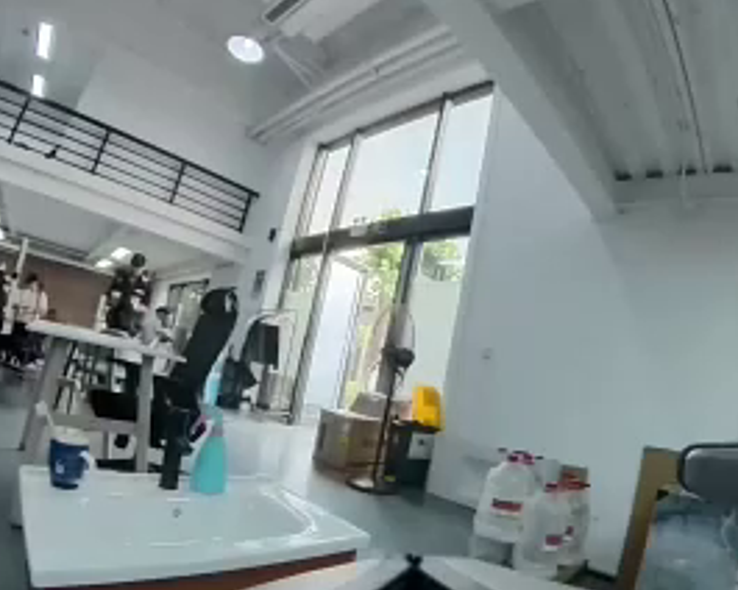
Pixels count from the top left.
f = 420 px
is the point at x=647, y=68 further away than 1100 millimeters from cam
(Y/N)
Y.
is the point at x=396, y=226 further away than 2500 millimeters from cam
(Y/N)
Y.
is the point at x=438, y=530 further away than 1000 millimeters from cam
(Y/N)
Y.
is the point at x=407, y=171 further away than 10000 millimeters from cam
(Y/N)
N.
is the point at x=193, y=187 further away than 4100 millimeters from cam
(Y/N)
Y.
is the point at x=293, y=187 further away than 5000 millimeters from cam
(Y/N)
Y.
